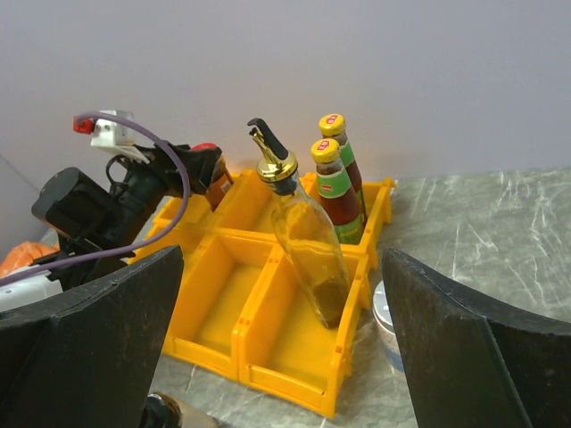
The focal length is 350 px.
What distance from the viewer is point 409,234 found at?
526 millimetres

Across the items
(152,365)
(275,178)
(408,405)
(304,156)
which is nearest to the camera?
(152,365)

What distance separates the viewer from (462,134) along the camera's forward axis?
20.75 inches

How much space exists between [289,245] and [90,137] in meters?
0.56

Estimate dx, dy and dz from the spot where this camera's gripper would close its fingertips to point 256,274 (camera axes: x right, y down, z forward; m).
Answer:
(-0.051, 0.079, 0.402)

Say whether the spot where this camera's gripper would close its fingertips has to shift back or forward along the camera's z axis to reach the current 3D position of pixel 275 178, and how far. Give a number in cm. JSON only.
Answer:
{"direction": "forward", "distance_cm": 14.2}

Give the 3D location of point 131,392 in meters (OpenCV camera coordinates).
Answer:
(-0.049, 0.055, 0.106)

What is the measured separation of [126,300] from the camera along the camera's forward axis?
102 millimetres

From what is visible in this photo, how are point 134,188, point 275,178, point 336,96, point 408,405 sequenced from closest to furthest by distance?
point 275,178 < point 408,405 < point 134,188 < point 336,96

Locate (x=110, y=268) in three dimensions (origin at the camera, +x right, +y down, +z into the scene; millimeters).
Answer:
(-223, 69, 426)

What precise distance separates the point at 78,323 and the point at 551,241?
1.787 ft

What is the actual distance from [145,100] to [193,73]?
0.373 ft

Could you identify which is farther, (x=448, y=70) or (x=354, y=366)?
(x=448, y=70)

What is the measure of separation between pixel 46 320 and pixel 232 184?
0.55m

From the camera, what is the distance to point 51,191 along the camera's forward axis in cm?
39.4

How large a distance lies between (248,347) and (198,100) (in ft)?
1.31

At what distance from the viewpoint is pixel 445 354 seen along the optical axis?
87 millimetres

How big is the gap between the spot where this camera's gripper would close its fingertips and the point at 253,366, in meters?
0.31

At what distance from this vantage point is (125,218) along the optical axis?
443 mm

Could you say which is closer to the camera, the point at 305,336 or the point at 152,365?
the point at 152,365

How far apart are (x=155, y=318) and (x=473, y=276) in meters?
0.44

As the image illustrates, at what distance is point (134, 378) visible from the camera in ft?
0.35

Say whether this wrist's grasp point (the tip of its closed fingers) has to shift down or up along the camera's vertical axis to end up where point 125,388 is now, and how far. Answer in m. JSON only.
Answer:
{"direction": "down", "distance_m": 0.033}

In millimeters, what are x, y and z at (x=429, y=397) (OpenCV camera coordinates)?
(38, 52, 97)

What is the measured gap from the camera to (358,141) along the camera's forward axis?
0.57m

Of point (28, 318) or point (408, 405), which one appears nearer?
point (28, 318)

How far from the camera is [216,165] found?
1.863 ft
